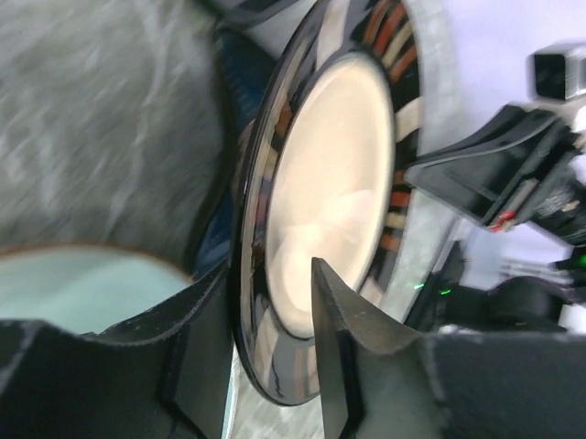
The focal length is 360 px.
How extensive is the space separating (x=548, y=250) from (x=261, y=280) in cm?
78.3

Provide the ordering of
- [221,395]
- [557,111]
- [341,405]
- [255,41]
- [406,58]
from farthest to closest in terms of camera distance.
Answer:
1. [557,111]
2. [255,41]
3. [406,58]
4. [221,395]
5. [341,405]

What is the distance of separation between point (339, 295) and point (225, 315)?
0.125 ft

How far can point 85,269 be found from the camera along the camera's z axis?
0.17m

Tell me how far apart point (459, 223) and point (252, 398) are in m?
0.44

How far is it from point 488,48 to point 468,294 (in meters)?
0.36

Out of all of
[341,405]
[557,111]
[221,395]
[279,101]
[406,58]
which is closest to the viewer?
[341,405]

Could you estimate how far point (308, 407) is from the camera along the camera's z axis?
1.133 feet

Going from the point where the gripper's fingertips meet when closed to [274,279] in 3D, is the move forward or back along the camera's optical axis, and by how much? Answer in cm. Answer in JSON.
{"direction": "forward", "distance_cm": 2.6}

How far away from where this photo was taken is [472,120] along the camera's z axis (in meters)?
0.58

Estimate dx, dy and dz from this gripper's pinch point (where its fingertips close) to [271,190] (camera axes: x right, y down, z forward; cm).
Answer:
(-0.2, -3.0, -0.5)

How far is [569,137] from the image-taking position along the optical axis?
0.878 ft

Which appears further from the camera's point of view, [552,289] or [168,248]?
[552,289]

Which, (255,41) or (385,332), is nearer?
(385,332)

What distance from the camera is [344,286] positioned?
0.11m

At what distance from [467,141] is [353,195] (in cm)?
13.1

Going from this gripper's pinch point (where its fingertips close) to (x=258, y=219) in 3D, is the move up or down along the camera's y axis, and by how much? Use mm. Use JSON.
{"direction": "up", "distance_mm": 18}

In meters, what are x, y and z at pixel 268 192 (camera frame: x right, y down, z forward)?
(-0.009, -0.012, 0.142)

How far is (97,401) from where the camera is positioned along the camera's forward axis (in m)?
0.05

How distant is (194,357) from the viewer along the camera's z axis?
8.0cm

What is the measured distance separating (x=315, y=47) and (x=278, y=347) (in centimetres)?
13.8

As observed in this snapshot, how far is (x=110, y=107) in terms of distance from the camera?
194mm

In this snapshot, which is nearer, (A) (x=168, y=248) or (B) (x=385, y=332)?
(B) (x=385, y=332)

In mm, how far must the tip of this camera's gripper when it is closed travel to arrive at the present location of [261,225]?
19

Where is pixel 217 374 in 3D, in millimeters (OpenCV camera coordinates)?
(-21, 44, 103)

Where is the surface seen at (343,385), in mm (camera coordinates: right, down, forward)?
(9, 29, 62)

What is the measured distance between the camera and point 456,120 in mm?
537
